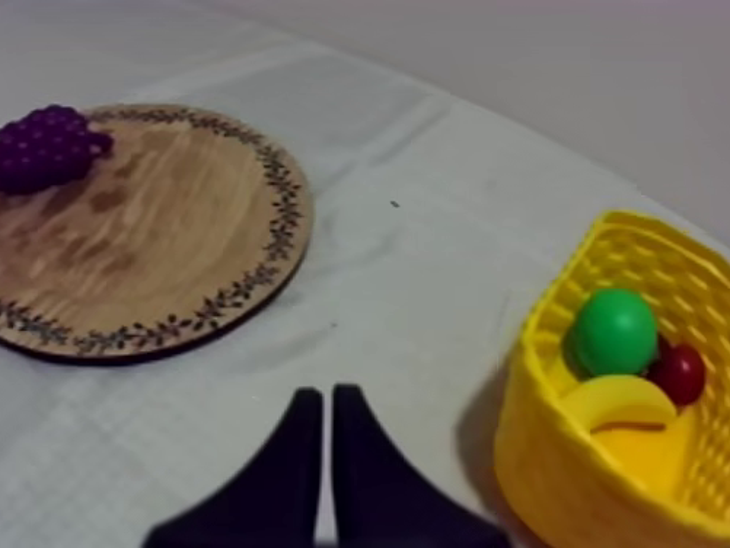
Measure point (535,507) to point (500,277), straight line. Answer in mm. That's roughly 218 millimetres.
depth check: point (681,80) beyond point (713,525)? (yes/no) yes
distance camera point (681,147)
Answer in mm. I'd estimate 573 millimetres.
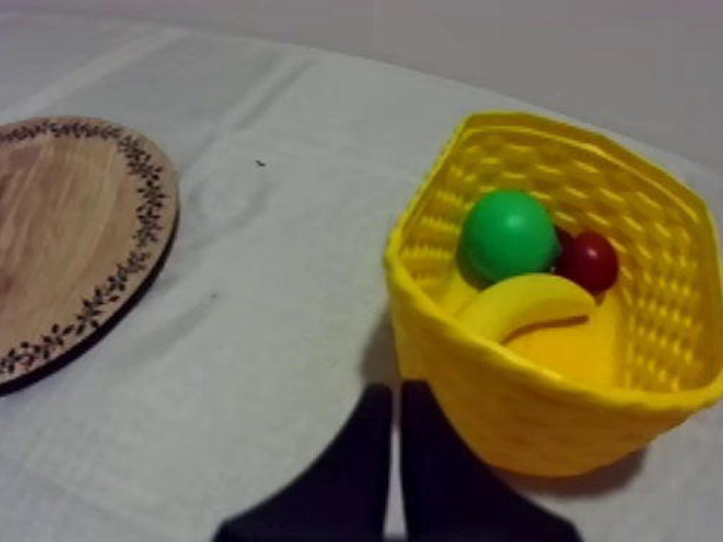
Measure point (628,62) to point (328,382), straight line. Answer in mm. That's roughly 505 millimetres.
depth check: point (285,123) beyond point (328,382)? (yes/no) yes
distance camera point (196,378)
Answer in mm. I'd estimate 312 millimetres.
